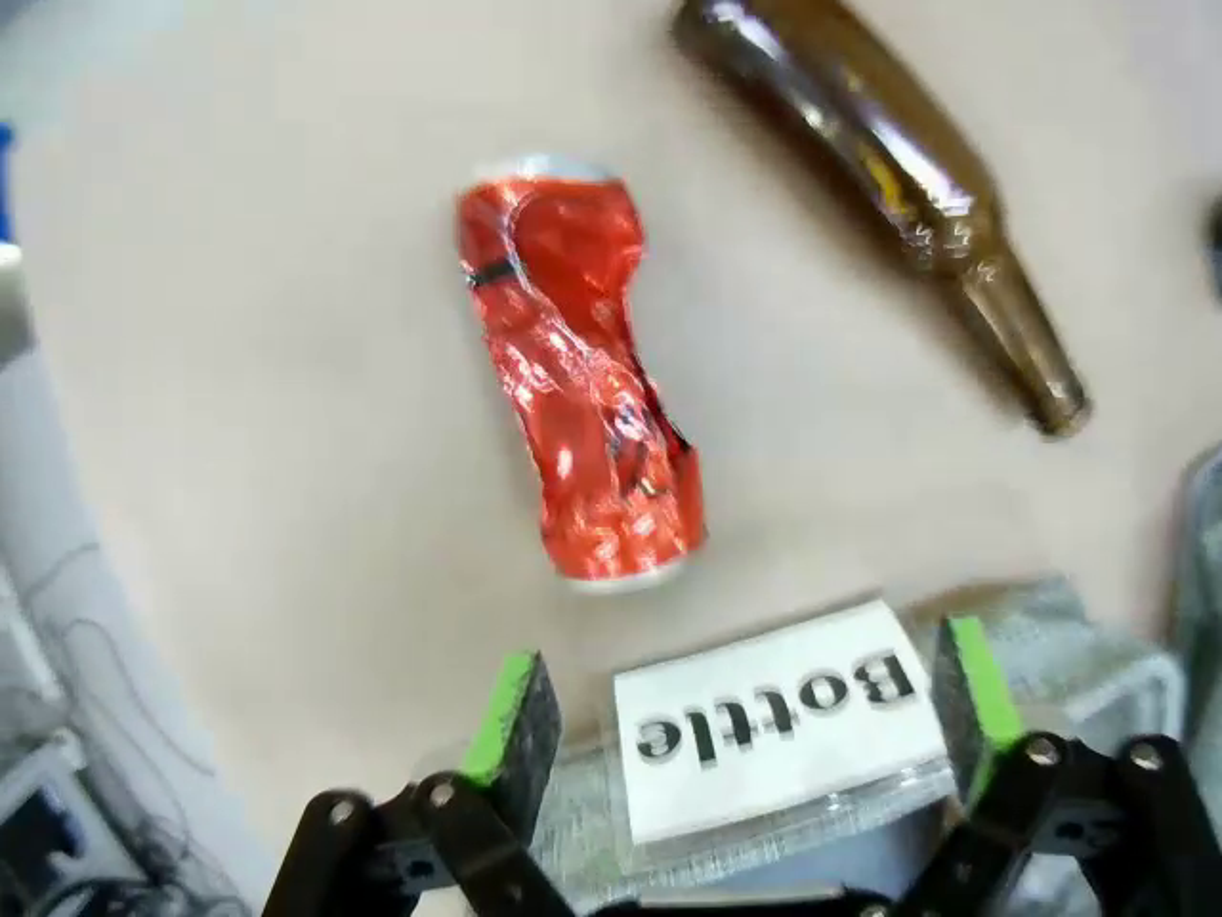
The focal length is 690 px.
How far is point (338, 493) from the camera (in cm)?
24.3
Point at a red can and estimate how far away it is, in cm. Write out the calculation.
Pixel: (583, 409)
Opposite edges: (530, 159), (634, 576)
Size in the image = √((634 − 530)² + (576 − 159)²) = 430 px
Actual size ≈ 12.4 cm
Distance from the camera = focal length × actual size ÷ size in the image = 690 × 12.4 ÷ 430 = 19.9 cm
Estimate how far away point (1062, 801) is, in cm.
7.9
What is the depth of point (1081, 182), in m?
0.223
